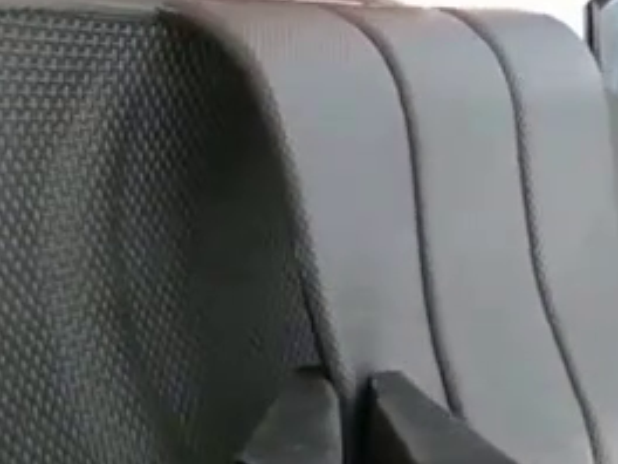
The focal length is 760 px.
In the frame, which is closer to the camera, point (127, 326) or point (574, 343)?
point (127, 326)

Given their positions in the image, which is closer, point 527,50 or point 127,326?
point 127,326

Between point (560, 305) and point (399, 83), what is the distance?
0.051 meters

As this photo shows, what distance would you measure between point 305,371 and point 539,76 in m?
0.078

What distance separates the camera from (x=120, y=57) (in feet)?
0.349

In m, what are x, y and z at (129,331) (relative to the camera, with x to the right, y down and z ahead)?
(-0.026, 0.014, 0.108)

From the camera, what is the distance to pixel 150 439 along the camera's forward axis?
107 millimetres

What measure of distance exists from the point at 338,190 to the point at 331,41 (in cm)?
2.4

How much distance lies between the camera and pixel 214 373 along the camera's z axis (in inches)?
4.48

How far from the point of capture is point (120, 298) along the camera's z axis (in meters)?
0.107

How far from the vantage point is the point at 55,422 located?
0.097 m

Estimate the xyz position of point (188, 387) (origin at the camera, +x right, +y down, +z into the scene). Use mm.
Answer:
(-18, 23, 112)

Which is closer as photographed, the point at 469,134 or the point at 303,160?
the point at 303,160

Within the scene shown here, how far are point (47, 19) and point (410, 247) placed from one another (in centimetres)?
6.0

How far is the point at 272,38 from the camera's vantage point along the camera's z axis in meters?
0.107

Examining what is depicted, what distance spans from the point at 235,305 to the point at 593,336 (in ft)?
0.223

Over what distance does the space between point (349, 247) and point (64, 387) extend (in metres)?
0.043

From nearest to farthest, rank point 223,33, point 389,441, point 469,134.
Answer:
point 389,441, point 223,33, point 469,134

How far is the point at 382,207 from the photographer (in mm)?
112

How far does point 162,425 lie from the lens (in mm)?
109

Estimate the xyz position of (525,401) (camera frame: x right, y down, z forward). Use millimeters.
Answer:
(35, 28, 124)

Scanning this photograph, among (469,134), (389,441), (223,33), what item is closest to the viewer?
(389,441)

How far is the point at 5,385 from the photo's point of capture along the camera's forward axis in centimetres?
9.2
